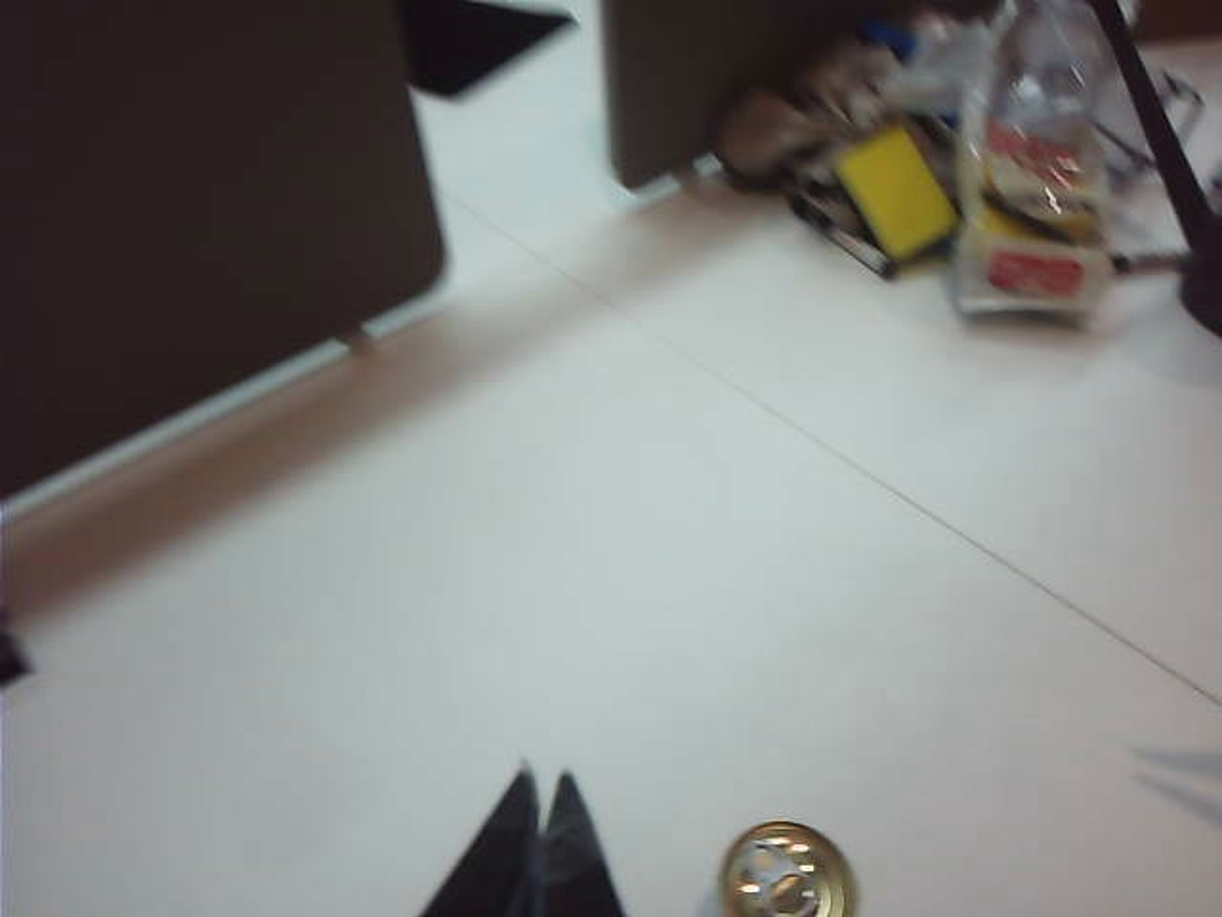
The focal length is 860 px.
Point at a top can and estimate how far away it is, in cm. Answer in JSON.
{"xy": [787, 874], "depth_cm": 34.3}
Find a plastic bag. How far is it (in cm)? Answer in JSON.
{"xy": [1032, 182], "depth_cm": 72.4}
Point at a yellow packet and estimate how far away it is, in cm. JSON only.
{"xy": [898, 188], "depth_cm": 79.6}
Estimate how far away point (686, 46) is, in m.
0.799
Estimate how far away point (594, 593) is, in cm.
56.9
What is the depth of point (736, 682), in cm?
52.0
